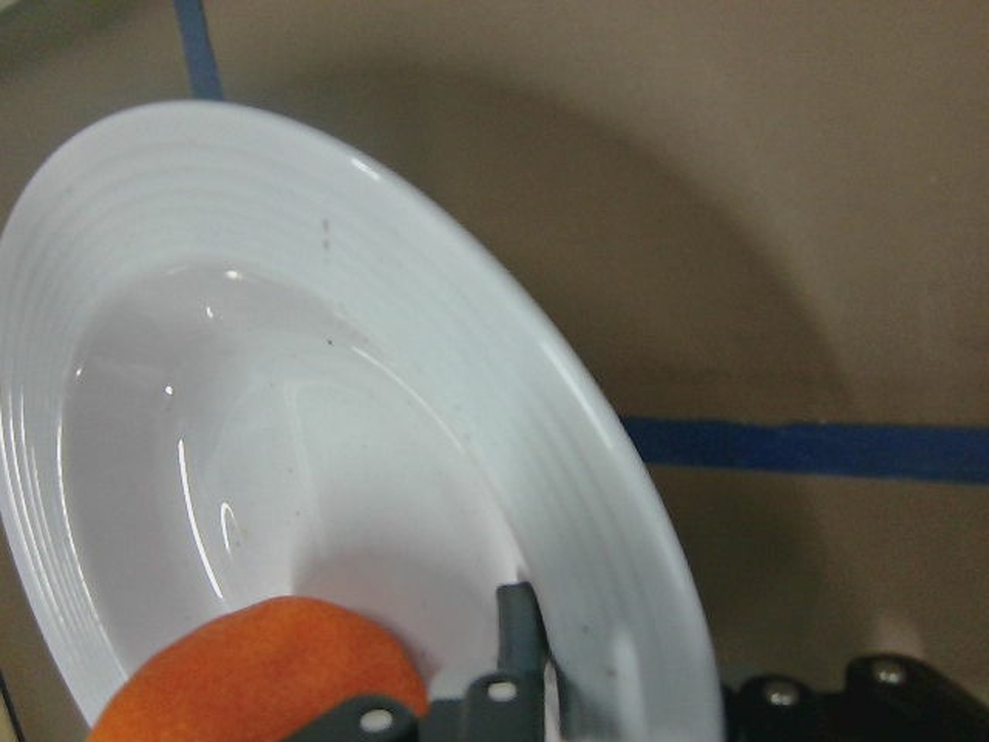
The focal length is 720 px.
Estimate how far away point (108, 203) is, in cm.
14.4
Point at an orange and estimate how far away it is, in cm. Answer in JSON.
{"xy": [255, 673], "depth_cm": 15.3}
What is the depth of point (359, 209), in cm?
11.5
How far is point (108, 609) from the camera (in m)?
0.209
